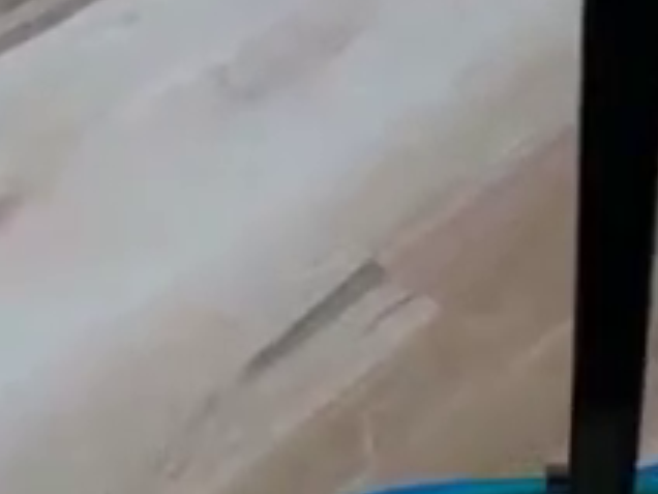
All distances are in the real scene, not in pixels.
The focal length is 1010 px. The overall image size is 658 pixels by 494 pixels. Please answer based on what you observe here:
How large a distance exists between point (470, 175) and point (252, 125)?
48 millimetres

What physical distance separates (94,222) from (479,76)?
78 millimetres

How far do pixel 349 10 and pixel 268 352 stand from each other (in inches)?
3.82

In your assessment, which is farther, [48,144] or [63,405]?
[48,144]

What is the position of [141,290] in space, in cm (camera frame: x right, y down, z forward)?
(-3.1, 0.8, 17.6)

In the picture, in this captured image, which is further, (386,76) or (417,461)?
(386,76)

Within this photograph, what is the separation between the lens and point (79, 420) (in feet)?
0.516

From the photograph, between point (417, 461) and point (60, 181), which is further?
point (60, 181)

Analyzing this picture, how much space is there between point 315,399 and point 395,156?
0.056 metres

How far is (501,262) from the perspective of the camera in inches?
6.36

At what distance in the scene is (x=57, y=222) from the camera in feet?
0.641

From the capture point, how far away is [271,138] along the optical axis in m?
0.200

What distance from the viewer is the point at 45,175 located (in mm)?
207

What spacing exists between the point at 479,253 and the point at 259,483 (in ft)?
0.172

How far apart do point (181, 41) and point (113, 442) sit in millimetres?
108

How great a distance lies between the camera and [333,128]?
0.647 feet

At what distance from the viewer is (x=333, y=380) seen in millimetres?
152

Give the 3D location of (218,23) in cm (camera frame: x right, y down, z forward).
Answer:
(-2.3, -4.8, 23.5)

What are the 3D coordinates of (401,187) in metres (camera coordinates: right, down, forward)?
(0.013, -0.010, 0.181)

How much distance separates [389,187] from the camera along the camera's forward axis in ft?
0.595

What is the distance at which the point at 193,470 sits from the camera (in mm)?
145
